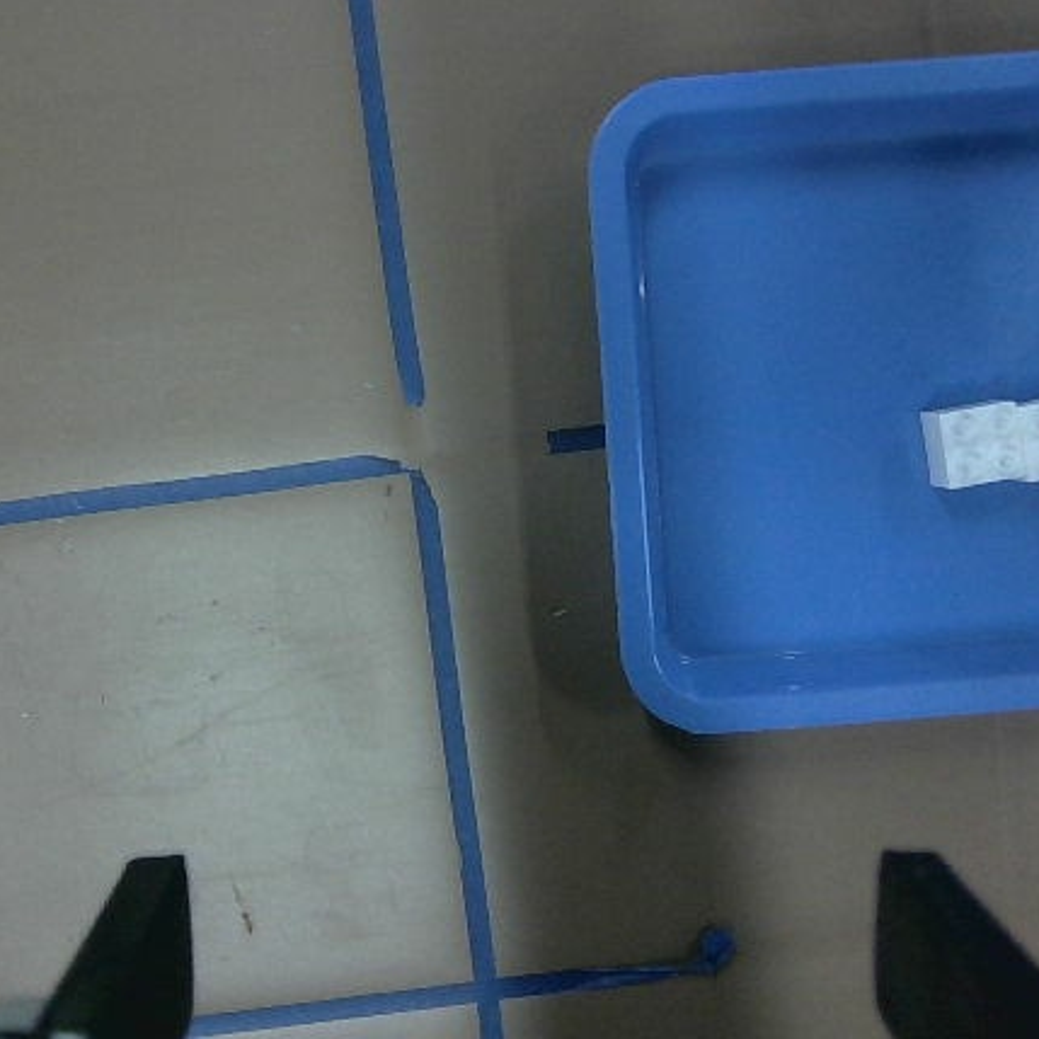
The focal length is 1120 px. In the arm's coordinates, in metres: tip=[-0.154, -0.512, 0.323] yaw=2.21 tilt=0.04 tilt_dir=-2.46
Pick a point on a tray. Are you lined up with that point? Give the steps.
Tray: at (846, 250)
Where the gripper would land: (482, 546)
Gap right in the picture ≈ 0.156 m
Gap up in the picture ≈ 0.127 m
Picture right, in the arm's axes = (cos(yaw), sin(yaw)) = (cos(2.21), sin(2.21)) = (-0.597, 0.803)
Picture up, in the arm's axes = (-sin(yaw), cos(yaw)) = (-0.803, -0.597)
Move = gap right × picture right + gap up × picture up = 0.156 × (-0.597, 0.803) + 0.127 × (-0.803, -0.597) = (-0.195, 0.049) m
New position = tip + move = (-0.154, -0.512) + (-0.195, 0.049) = (-0.349, -0.463) m
Distance to move = √((-0.195)² + 0.049²) = 0.201 m
Lined up (within 0.02 m)? 0.201 ≥ 0.02, so no
